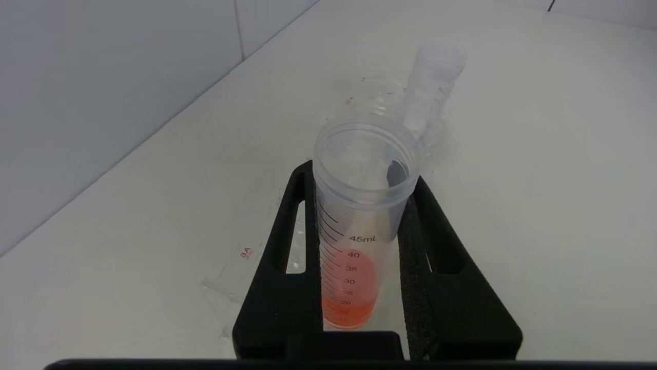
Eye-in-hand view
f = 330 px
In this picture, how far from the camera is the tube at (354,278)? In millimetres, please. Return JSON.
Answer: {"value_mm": 126}
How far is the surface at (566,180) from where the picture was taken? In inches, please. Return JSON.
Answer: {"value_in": 12.6}
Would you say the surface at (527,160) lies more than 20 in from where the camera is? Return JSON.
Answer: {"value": false}
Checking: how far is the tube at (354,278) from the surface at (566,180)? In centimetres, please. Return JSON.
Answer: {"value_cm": 29.9}
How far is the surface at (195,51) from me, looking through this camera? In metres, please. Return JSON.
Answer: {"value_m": 0.355}
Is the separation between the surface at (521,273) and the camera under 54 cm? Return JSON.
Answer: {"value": true}
